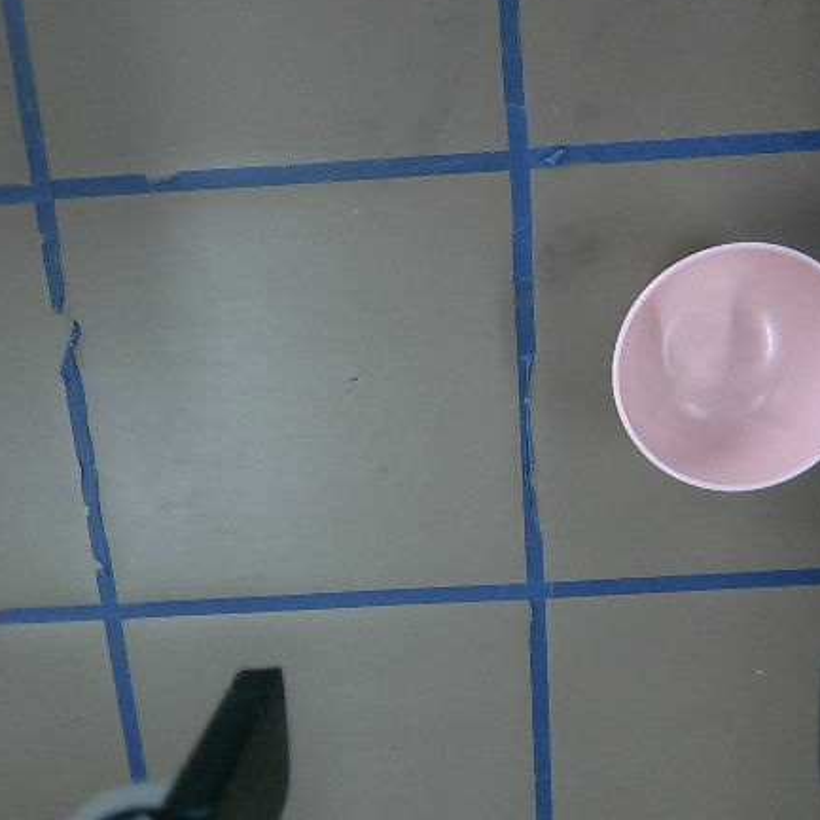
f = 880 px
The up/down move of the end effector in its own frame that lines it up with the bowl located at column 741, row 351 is 35 mm up.
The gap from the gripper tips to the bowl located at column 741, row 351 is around 330 mm.
